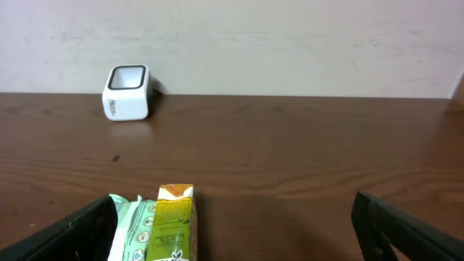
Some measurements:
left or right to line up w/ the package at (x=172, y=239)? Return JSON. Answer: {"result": "left"}
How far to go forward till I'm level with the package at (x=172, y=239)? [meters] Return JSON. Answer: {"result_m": 0.070}
